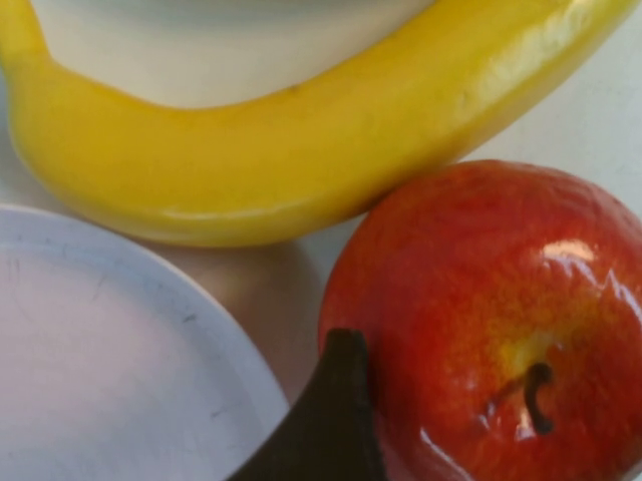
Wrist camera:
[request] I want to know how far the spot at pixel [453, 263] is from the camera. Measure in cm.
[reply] 11.2 cm.
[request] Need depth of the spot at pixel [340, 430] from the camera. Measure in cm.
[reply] 7.5 cm.
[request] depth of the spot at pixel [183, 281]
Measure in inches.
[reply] 6.9 in.
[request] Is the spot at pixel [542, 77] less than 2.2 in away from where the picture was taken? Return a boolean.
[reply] False
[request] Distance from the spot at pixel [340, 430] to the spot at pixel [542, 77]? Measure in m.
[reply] 0.102 m.
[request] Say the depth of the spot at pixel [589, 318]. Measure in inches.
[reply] 4.3 in.
